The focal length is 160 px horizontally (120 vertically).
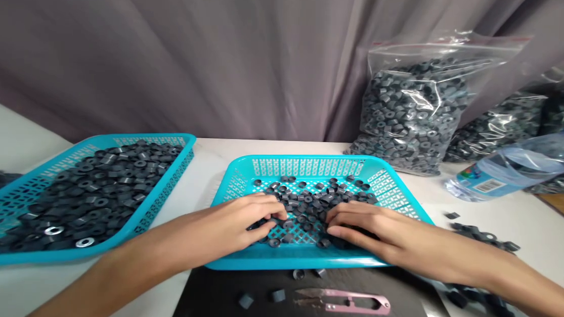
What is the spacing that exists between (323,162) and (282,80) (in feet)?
0.698

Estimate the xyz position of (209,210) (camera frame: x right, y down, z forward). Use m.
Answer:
(-0.075, 0.072, 0.172)

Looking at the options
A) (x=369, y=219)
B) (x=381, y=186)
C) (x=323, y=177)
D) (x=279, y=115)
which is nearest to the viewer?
(x=369, y=219)

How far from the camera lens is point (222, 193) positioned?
0.237m

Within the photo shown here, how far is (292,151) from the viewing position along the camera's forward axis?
423mm

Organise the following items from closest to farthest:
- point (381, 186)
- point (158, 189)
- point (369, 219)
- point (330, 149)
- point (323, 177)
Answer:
point (369, 219)
point (158, 189)
point (381, 186)
point (323, 177)
point (330, 149)

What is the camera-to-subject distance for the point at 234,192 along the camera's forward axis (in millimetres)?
259

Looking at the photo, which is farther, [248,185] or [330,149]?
[330,149]

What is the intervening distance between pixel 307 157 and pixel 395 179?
0.498 feet

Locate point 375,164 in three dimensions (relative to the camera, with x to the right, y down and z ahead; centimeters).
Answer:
(17.4, 1.4, 28.7)

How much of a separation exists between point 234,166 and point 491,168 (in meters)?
0.416

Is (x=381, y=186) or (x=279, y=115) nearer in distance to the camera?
(x=381, y=186)

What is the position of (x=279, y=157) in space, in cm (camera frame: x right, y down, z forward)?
(-0.3, -0.3, 29.7)

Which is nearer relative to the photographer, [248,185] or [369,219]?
[369,219]

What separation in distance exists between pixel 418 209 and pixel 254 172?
0.271 meters

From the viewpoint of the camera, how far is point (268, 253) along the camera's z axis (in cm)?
19.8

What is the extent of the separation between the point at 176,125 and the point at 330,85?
0.382 m

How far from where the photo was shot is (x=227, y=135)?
0.442 metres

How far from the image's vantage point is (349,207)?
196 mm

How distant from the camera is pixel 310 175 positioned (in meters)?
0.320

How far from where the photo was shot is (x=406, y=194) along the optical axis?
0.735 ft

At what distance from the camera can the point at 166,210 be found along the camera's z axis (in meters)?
0.276

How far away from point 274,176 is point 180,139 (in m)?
0.233
